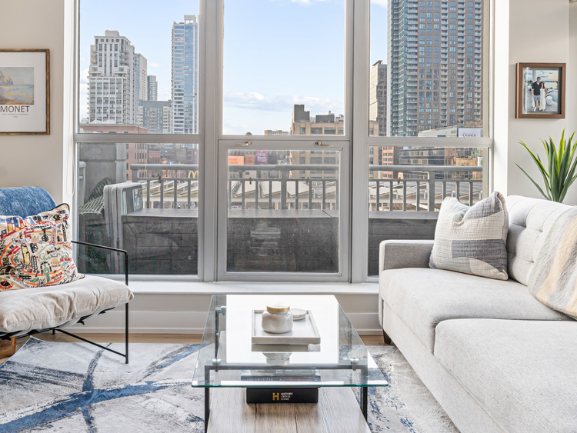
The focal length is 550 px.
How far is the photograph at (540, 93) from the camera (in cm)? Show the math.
Opposite edges: (541, 63), (541, 118)
True span ≈ 35.4 cm
Apparent span = 118 − 63 = 55 px
Distance from the camera = focal length × true span ÷ apparent span = 550 × 35.4 ÷ 55 = 354.0 cm
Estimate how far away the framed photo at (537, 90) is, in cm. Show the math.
Opposite edges: (540, 63), (540, 118)
True span ≈ 35.2 cm
Apparent span = 118 − 63 = 55 px
Distance from the camera = focal length × true span ÷ apparent span = 550 × 35.2 ÷ 55 = 352.0 cm
